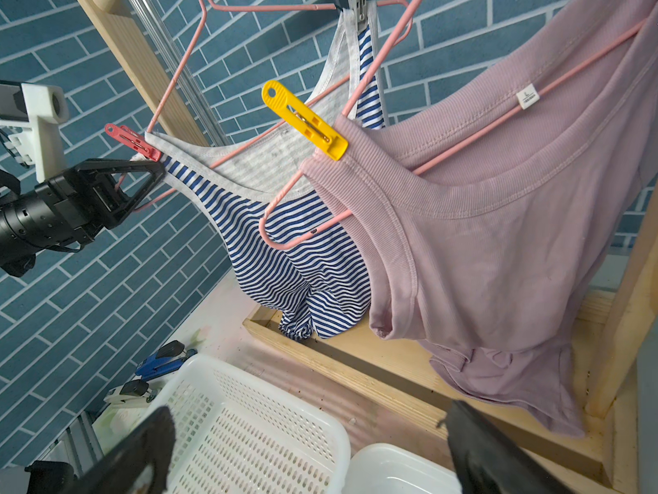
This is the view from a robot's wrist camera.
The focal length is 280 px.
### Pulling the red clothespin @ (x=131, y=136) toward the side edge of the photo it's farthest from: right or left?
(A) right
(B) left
A

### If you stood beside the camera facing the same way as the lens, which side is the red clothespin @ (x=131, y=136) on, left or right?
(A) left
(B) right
A

